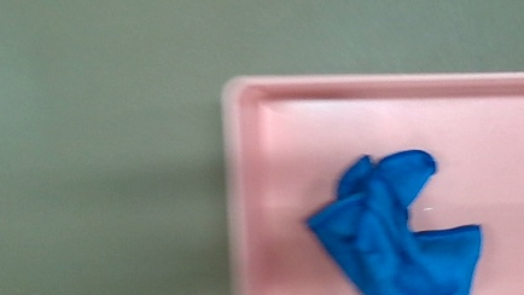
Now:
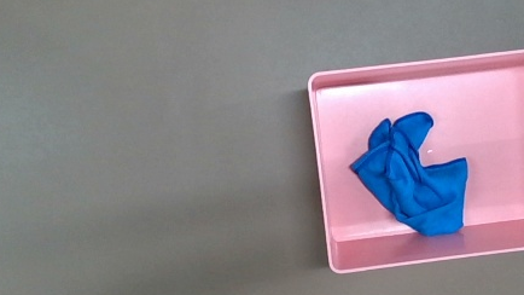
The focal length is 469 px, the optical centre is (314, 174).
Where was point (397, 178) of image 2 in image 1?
[371, 251]
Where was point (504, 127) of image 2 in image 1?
out of view
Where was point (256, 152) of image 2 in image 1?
[168, 186]
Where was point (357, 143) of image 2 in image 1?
[320, 187]
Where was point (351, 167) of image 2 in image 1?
[308, 222]
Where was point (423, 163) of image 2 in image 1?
[414, 228]
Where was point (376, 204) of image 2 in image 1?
[340, 279]
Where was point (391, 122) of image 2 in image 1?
[373, 161]
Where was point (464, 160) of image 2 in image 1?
[477, 228]
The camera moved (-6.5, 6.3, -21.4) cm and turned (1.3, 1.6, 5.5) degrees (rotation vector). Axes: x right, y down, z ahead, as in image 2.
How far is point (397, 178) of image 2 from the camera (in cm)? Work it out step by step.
Match in image 1: (371, 251)
Lens distortion: small
Corrected for the turn = (371, 251) rotated by (-1.3, -1.6, -5.5) degrees = (366, 256)
Disparity in y = 256 - 178 = 78 px
Pixels from centre = 256 - 174 = 82 px
Depth = (focal length · move down - pixels from centre · move ahead) / disparity = (469 · 6.3 - 82 · (-21.4)) / 78 = (2954.7 - (-1754.8)) / 78 = 4709.5 / 78 = 60.4 cm
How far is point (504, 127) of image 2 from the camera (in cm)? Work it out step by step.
Match in image 1: out of view, so can't triangulate
Estimated depth ≈ 63.6 cm
